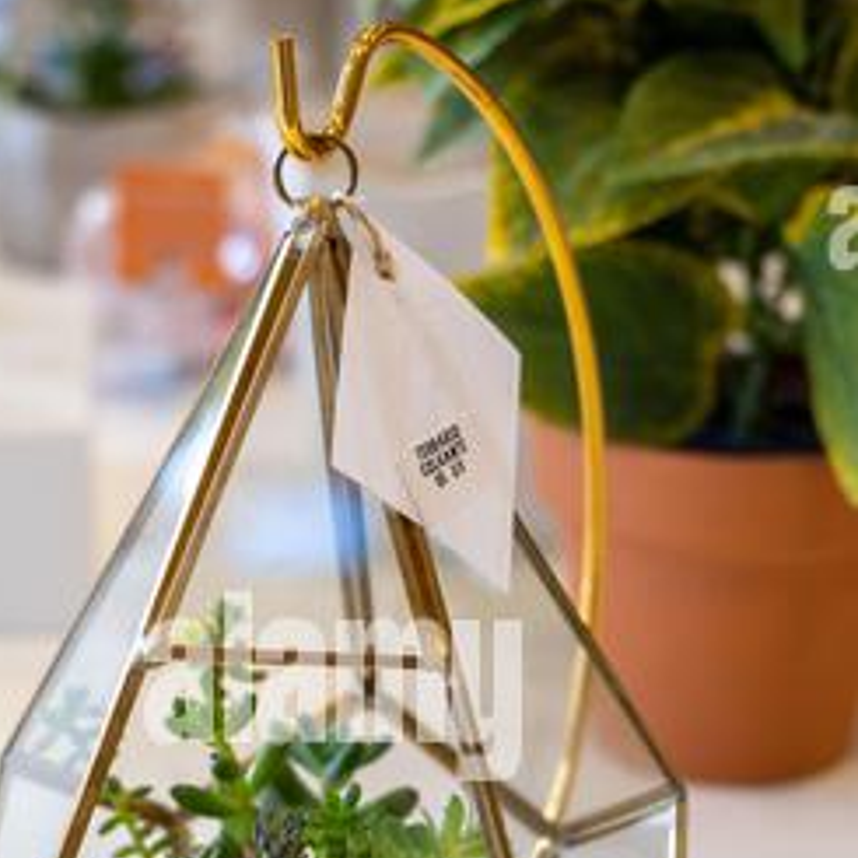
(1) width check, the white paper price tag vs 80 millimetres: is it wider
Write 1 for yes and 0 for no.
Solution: 0
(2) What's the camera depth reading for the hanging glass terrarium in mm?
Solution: 628
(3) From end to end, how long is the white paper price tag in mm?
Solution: 66
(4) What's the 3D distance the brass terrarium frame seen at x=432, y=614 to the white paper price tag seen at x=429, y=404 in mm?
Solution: 38
